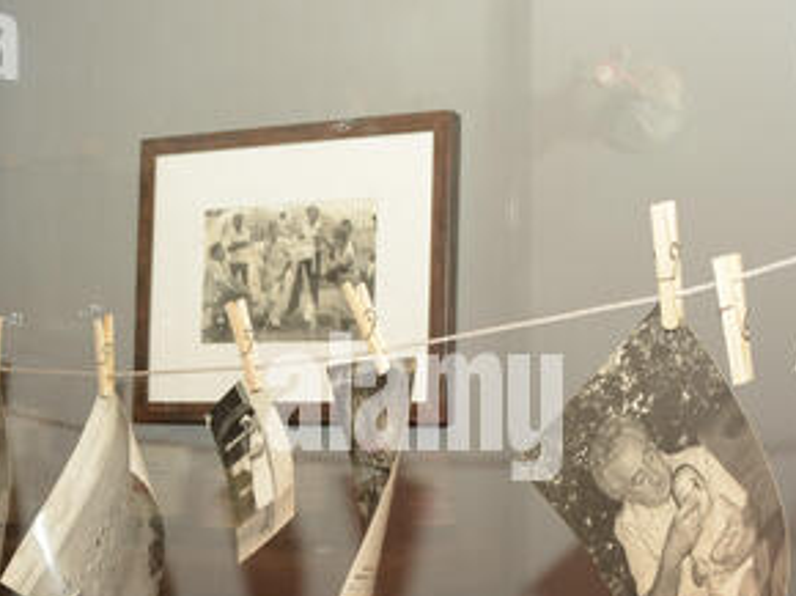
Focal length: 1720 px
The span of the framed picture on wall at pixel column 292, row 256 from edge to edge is 235 mm.
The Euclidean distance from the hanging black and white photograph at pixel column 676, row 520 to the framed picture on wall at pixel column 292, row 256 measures 341 mm.
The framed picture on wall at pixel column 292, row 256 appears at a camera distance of 1150 mm.
